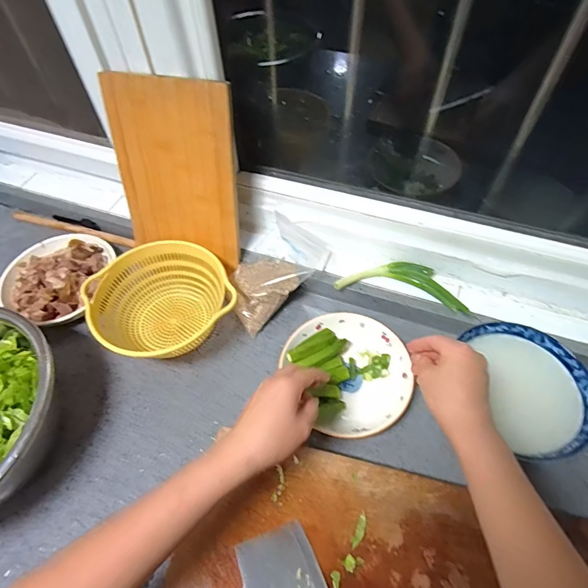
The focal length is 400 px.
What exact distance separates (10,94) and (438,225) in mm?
846

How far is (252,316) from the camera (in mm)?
596

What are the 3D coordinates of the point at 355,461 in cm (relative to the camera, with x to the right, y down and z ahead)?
(7.3, 19.8, 47.5)

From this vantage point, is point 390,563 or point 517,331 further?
point 517,331

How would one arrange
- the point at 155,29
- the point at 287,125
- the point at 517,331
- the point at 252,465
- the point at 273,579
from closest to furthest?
the point at 252,465 < the point at 273,579 < the point at 155,29 < the point at 517,331 < the point at 287,125

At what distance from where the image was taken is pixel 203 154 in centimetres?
53.6

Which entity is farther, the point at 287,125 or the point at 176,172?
the point at 287,125

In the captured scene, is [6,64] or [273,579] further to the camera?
[6,64]

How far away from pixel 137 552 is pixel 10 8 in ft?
2.76

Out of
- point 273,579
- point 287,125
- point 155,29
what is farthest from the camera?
point 287,125

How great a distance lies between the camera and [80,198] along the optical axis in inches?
31.29

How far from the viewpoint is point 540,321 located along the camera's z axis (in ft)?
1.85

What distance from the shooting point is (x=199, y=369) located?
578 millimetres

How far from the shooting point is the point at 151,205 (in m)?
0.61

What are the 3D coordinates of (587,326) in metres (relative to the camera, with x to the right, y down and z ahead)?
(0.401, 0.044, 0.550)

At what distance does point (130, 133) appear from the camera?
543mm

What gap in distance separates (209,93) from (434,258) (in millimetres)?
376

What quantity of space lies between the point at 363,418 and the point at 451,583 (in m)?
0.19

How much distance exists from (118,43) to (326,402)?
517mm

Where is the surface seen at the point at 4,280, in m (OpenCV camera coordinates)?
(-0.455, -0.021, 0.630)

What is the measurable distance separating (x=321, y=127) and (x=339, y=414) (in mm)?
522

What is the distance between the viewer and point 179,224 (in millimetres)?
617

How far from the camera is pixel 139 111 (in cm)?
52.2
